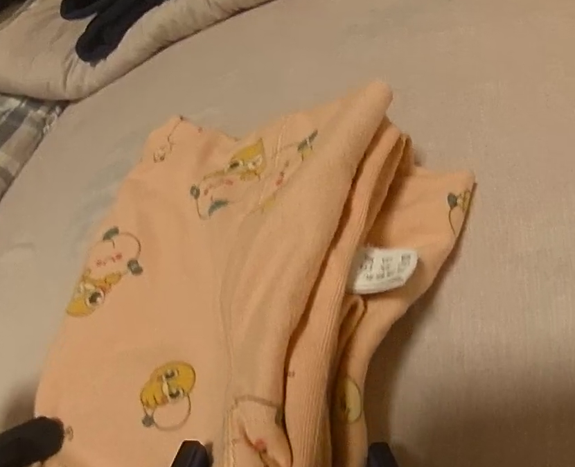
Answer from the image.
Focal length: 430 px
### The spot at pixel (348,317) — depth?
10.3 centimeters

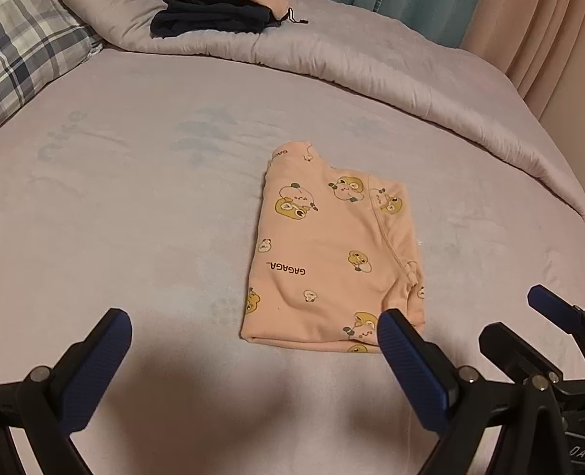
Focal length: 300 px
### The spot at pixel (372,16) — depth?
89.4 centimeters

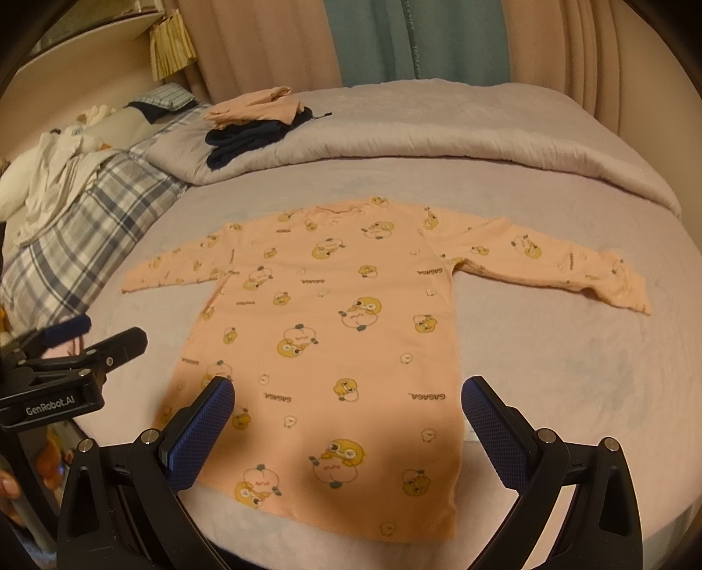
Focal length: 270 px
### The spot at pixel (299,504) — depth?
18.0 centimeters

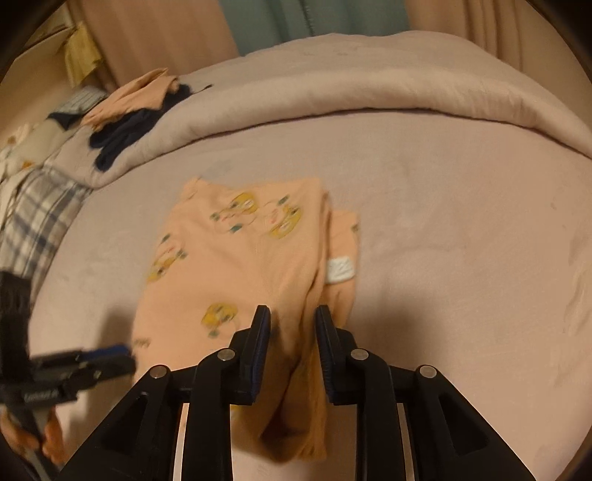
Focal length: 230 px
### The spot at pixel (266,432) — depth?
10.3 centimeters

